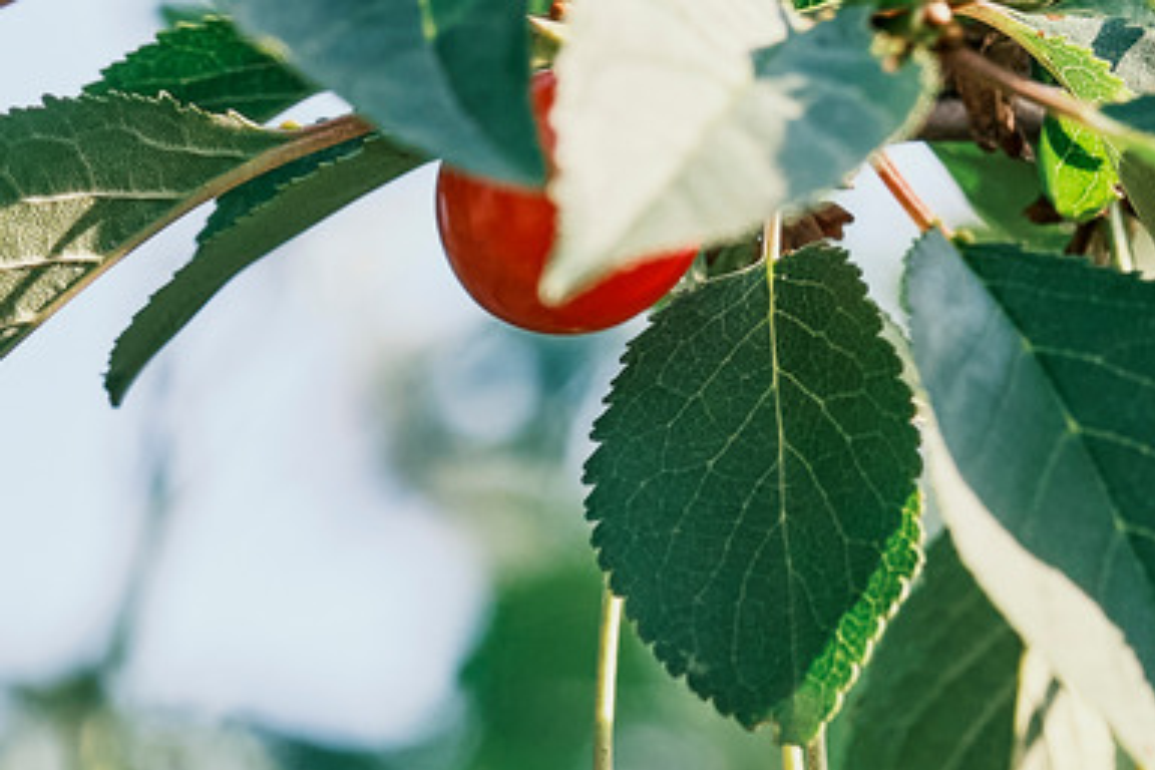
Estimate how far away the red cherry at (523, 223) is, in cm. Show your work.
Opposite edges: (533, 78), (690, 269)
Real size ≈ 1.9 cm
Size in the image = √((690 − 533)² + (269 − 78)²) = 247 px
Focal length ≈ 6430 px
Distance from the camera = focal length × real size / size in the image = 6430 × 1.9 / 247 = 49.5 cm
